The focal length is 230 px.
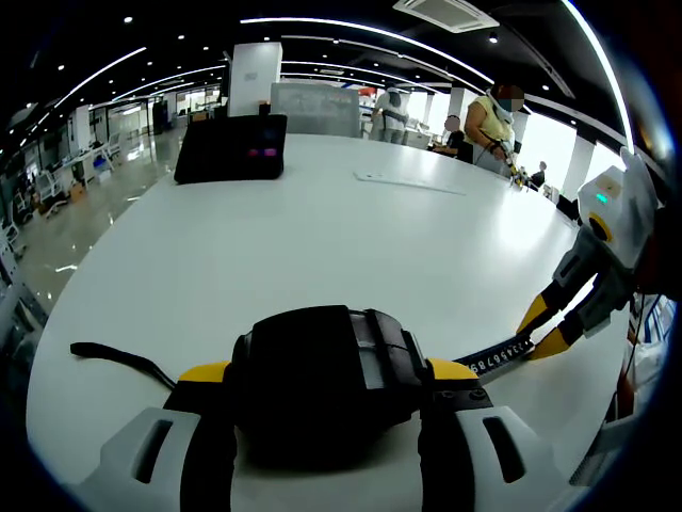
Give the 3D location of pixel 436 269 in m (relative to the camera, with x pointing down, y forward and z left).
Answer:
(0.010, 0.249, -0.120)

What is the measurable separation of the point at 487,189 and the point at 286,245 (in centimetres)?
76.2

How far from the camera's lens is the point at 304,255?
0.23m

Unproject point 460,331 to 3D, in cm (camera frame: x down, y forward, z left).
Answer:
(6.7, 18.3, -11.9)

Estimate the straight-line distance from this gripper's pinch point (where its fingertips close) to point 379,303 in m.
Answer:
0.09

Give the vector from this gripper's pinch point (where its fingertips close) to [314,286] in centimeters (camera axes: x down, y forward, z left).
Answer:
(-3.5, 8.7, 2.2)

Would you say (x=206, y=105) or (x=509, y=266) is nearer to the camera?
(x=509, y=266)

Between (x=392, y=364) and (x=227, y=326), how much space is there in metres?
0.14

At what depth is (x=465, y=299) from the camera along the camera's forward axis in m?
0.22

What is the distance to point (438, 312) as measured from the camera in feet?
0.65

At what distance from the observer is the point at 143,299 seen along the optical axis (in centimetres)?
15.4

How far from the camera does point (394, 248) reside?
0.881 feet

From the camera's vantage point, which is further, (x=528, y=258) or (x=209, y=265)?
(x=528, y=258)

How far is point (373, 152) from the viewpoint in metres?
0.72

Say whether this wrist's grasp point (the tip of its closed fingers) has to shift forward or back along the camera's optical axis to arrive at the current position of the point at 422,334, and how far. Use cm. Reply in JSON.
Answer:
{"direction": "forward", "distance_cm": 6.2}

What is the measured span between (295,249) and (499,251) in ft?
1.07

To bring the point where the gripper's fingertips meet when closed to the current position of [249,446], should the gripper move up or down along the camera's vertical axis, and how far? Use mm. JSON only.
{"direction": "down", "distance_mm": 46}

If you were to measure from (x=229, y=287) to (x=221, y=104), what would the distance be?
5.63 metres

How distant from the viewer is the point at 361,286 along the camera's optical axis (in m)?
0.21

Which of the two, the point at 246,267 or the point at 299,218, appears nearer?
the point at 246,267

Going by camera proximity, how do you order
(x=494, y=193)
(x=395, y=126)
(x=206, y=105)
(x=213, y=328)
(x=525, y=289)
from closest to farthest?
(x=213, y=328) → (x=525, y=289) → (x=494, y=193) → (x=395, y=126) → (x=206, y=105)

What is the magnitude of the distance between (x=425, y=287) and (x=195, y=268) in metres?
0.24

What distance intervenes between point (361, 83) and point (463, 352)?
7.03m

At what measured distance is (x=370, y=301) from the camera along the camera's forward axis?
19.7cm

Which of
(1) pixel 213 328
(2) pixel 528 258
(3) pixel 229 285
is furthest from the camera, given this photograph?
(2) pixel 528 258

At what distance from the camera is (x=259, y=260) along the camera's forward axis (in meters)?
0.22

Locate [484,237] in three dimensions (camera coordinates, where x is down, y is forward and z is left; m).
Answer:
(-0.042, 0.336, -0.264)
